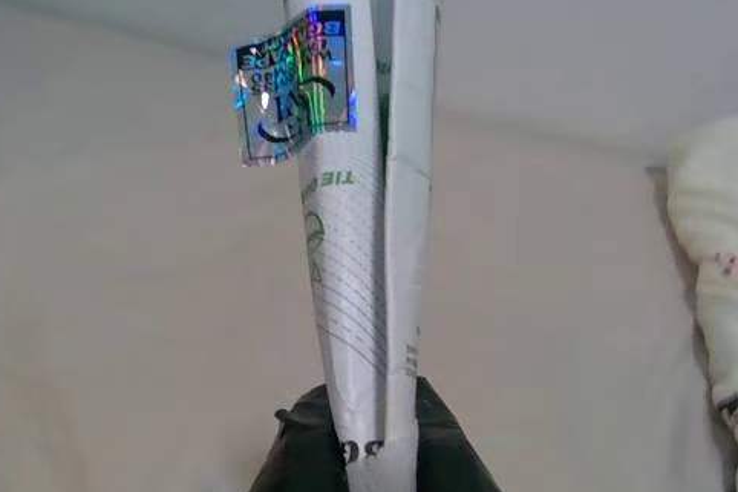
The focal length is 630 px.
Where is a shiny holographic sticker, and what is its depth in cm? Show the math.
Position in the image: (293, 77)
Opposite edges: (290, 24), (298, 151)
Size in the image = √((298 − 290)² + (151 − 24)²) = 127 px
True size ≈ 1.9 cm
Distance = focal length × true size ÷ size in the image = 630 × 1.9 ÷ 127 = 9.4 cm
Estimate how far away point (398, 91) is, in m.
0.09
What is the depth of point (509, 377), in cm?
48.7
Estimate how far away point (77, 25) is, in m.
0.89
